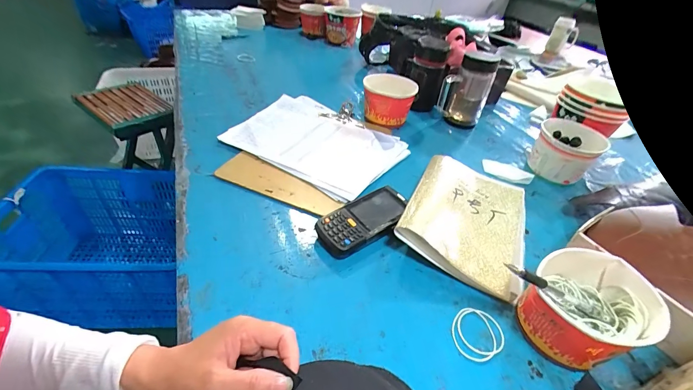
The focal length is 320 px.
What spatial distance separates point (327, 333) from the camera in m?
0.347

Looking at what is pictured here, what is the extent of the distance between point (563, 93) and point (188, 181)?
0.715 meters

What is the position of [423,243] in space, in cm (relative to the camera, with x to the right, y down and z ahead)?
(9.8, 6.2, 40.5)

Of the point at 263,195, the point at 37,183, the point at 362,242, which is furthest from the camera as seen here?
the point at 37,183

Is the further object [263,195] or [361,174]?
[361,174]

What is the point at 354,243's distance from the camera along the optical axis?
419 millimetres

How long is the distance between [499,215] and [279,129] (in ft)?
1.541

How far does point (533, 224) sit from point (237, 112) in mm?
656

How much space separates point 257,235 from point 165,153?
1004mm

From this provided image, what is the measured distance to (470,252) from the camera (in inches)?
16.67

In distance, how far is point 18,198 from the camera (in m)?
0.955

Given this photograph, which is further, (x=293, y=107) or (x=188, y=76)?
(x=188, y=76)

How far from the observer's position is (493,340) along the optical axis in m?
0.356

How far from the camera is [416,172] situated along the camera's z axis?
585 millimetres

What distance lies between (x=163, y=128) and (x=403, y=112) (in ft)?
2.826

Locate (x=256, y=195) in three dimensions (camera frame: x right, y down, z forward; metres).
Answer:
(-0.142, 0.001, 0.501)

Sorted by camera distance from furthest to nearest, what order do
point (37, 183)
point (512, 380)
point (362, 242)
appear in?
point (37, 183)
point (362, 242)
point (512, 380)

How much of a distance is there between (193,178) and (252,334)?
1.130 ft

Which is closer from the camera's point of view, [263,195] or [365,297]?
[365,297]

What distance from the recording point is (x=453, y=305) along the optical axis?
38.6cm

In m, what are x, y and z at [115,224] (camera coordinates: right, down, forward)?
(-0.882, 0.112, 1.212)

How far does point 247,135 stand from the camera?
0.597 meters

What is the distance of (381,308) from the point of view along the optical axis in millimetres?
378
